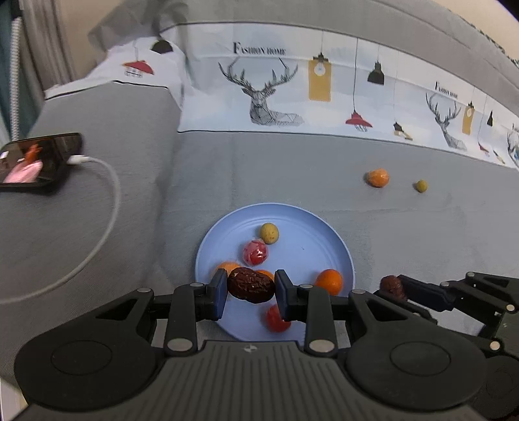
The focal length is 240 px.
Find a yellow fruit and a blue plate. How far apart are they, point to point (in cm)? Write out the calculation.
Yellow fruit: at (269, 233), depth ≈ 31.7 cm
Blue plate: at (308, 247), depth ≈ 32.3 cm
Gap in the image plane ≈ 5.9 cm
Depth gap = 32.3 - 31.7 = 0.6 cm
Total distance = √(gap in the image plane² + depth gap²) = √(5.9² + 0.6²) = 5.9 cm
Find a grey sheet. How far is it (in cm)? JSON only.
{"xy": [126, 124], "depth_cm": 26.4}
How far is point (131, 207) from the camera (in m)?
0.220
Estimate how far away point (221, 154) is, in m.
0.436
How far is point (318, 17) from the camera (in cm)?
41.7
